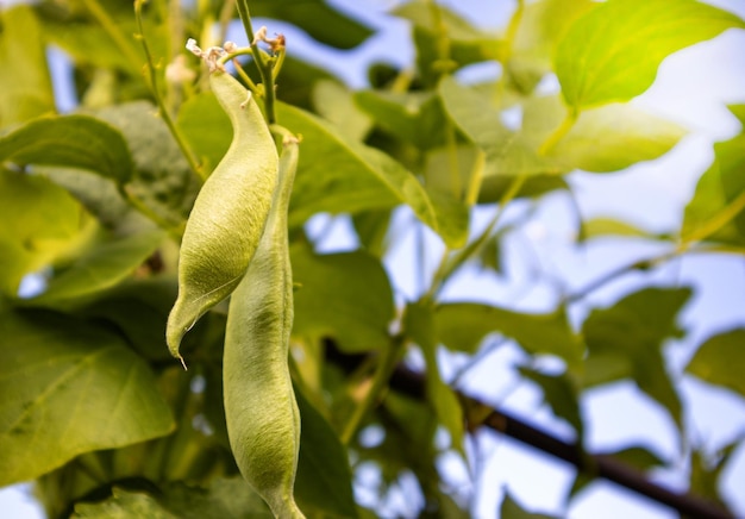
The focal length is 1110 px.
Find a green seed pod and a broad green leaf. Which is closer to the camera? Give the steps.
Green seed pod: at (225, 213), depth ≈ 33.2 cm
Broad green leaf: at (354, 176), depth ≈ 45.4 cm
Compare the depths: 33.2 < 45.4
Closer to the camera: green seed pod
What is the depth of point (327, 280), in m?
0.510
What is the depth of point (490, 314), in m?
0.541
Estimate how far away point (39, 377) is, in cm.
43.1
